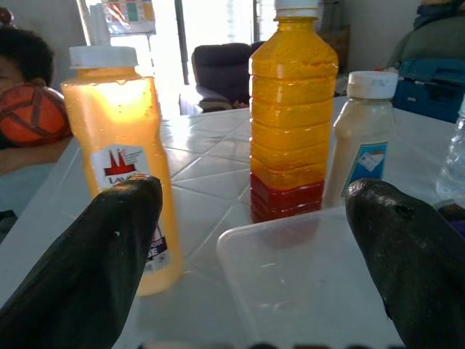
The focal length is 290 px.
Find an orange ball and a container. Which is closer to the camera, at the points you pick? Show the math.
Orange ball: pixel (33, 112), depth: about 79.3 cm
Container: pixel (112, 105), depth: about 16.7 cm
Comparison: 16.7 < 79.3
Closer: container
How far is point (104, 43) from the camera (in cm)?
17.3
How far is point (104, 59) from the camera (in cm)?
16.8
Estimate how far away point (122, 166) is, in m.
0.18
